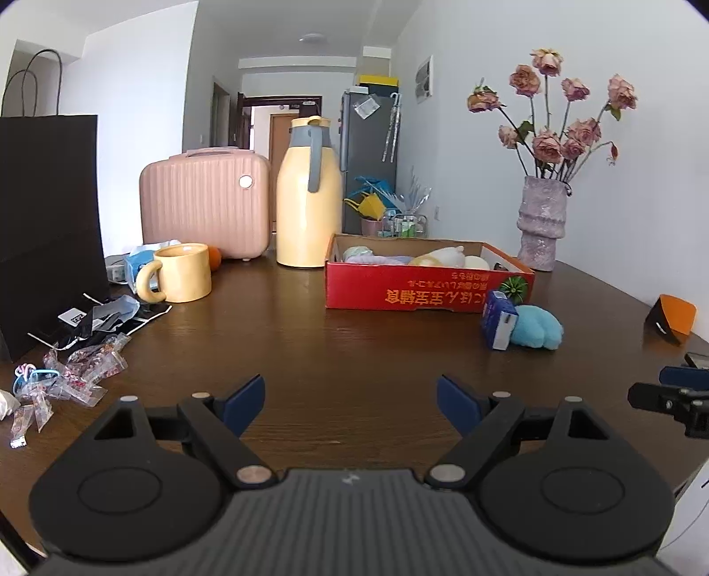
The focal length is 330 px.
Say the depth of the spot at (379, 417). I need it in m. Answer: About 0.3 m
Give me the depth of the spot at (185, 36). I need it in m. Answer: About 2.0 m
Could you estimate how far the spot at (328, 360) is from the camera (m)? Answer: About 0.4 m
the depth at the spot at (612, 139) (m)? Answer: About 0.6 m
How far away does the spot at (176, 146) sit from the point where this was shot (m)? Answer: About 2.4 m
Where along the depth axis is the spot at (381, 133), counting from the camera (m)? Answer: About 3.0 m
